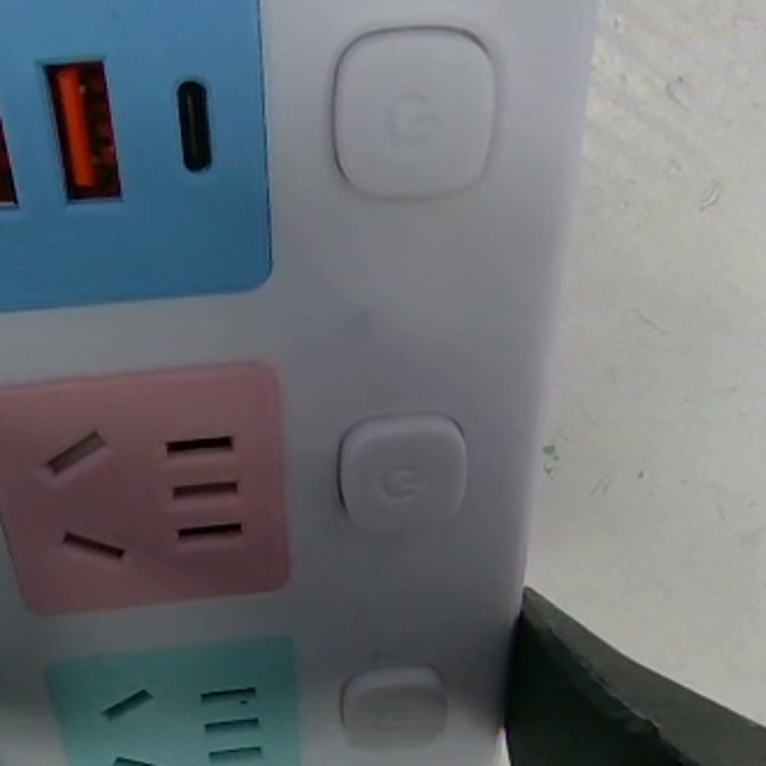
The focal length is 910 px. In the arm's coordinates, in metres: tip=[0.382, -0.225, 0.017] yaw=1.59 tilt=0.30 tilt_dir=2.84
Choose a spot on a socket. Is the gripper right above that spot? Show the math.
Socket: pixel (177, 725)
Spot straight below the gripper: (257, 602)
Error right in the picture ≈ -0.013 m
Error up in the picture ≈ 0.000 m
Picture right, in the arm's axes = (cos(yaw), sin(yaw)) = (cos(1.59), sin(1.59)) = (-0.019, 1.000)
Picture up, in the arm's axes = (-sin(yaw), cos(yaw)) = (-1.000, -0.019)
Move = error right · picture right + error up · picture up = -0.013 · (-0.019, 1.000) + 0.000 · (-1.000, -0.019) = (0.000, -0.013) m
New position = tip + move = (0.382, -0.225) + (0.000, -0.013) = (0.382, -0.238) m
Length of the move = √(0.000² + (-0.013)²) = 0.013 m
Lined up (within 0.02 m)? 0.013 < 0.02, so yes
